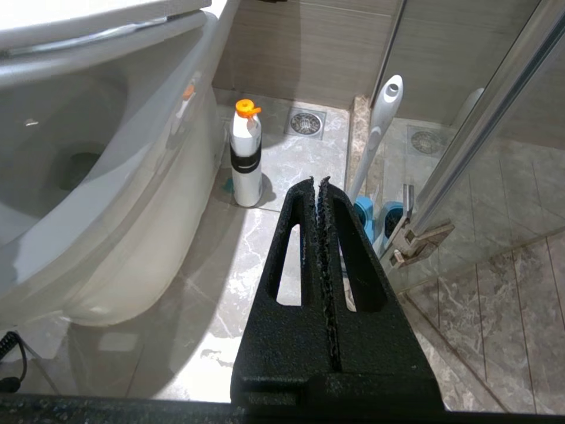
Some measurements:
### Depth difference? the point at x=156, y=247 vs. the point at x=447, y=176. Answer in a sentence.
Along the optical axis, the point at x=156, y=247 is offset behind the point at x=447, y=176 by 11.2in.

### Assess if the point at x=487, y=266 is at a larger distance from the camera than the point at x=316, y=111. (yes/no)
no

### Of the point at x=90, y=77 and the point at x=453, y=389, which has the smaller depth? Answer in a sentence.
In the depth comparison of the point at x=90, y=77 and the point at x=453, y=389, the closer one is the point at x=90, y=77.

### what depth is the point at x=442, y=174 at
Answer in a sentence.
In this image, the depth of the point at x=442, y=174 is roughly 14.7in.

